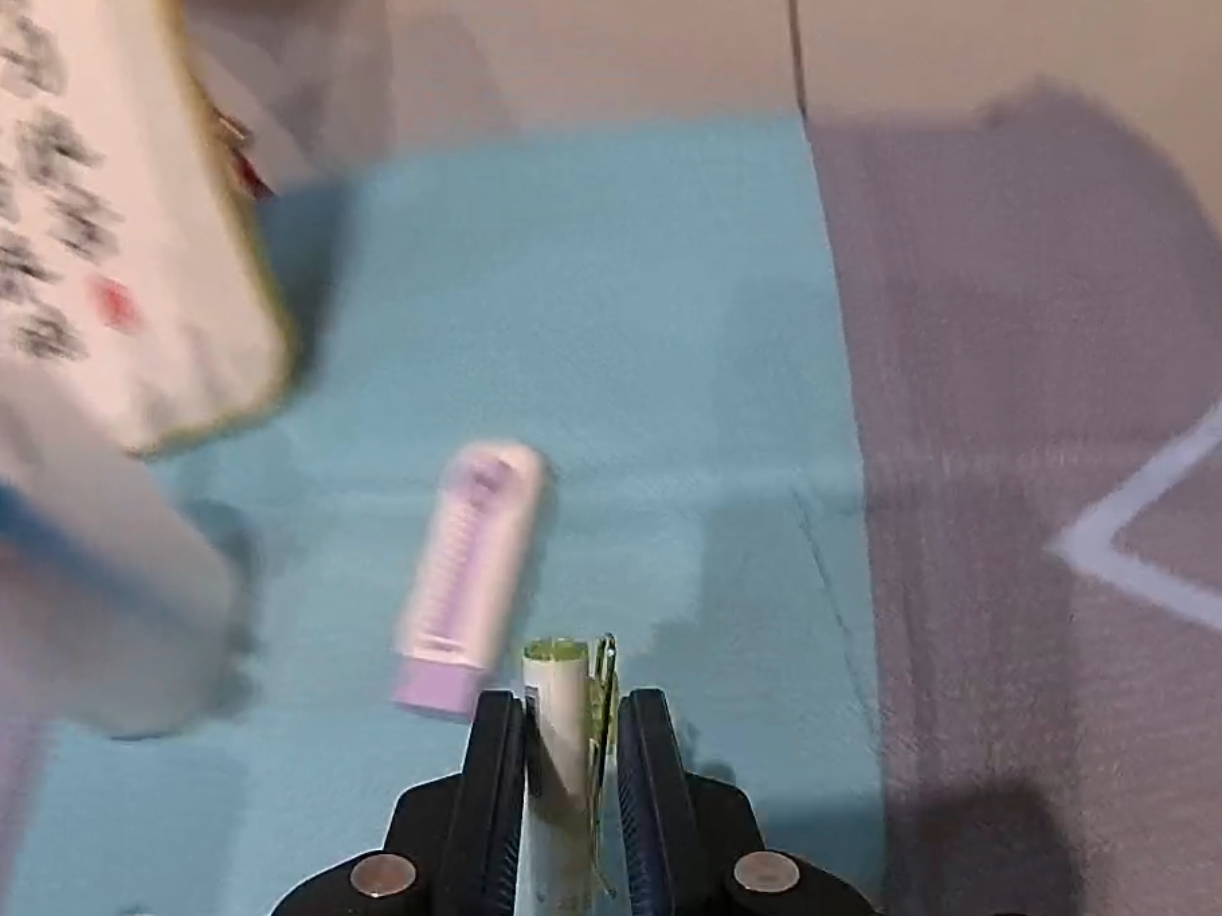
**Question:** I'm about to grab the small eraser located at [451, 629]. How wide is it?
**Answer:** ~2.7 centimetres

**Question:** Is it the small eraser located at [451, 629] or the blue cloth that's farther from the camera?
**Answer:** the blue cloth

